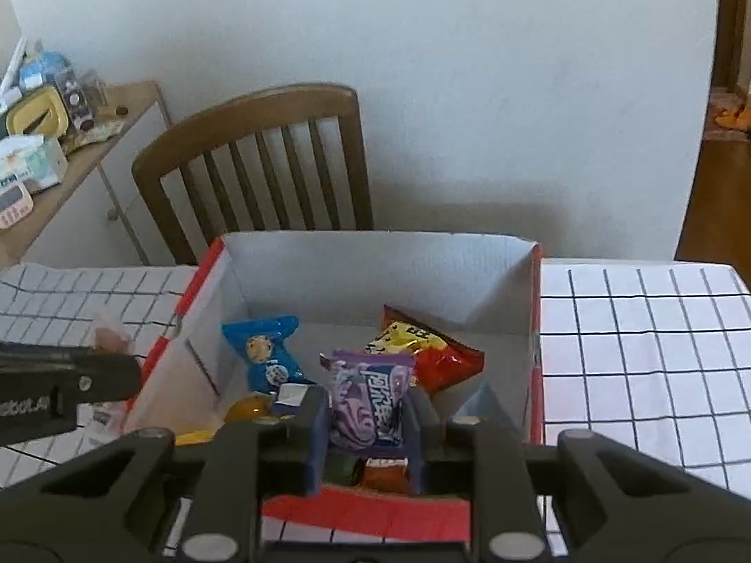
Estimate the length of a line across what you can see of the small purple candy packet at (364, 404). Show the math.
Real size ≈ 2.8 cm
Edges: (363, 450), (367, 353)
Size in pixels = √((367 - 363)² + (450 - 353)²) = 97 px
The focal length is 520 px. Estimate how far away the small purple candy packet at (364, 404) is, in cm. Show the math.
Depth = focal length × real size / size in pixels = 520 × 2.8 / 97 = 15.0 cm
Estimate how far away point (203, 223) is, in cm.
102.8
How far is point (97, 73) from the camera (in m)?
1.09
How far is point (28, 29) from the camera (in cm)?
99.7
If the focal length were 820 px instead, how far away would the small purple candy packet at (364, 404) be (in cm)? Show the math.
Depth = focal length × real size / size in pixels = 820 × 2.8 / 97 = 23.7 cm
